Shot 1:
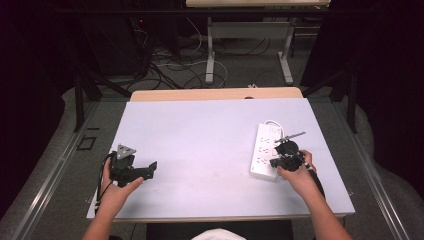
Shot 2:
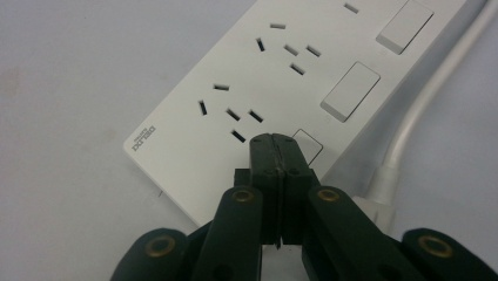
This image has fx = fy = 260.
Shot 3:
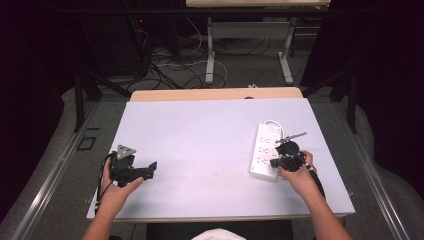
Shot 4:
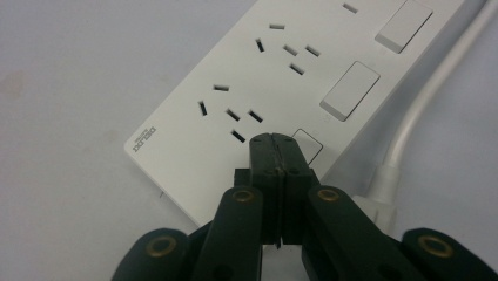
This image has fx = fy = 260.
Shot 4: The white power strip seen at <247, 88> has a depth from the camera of 12.7 cm.
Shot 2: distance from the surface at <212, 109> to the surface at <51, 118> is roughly 11.4 cm
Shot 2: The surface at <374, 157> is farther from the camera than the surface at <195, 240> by 6.9 cm.
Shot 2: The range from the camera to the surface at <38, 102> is 16.5 cm.
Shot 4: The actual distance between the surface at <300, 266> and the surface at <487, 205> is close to 9.6 cm.
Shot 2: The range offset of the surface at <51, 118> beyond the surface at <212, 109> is 3.5 cm.
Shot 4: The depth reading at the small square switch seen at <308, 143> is 11.6 cm.
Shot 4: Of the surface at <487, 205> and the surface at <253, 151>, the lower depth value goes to the surface at <253, 151>.
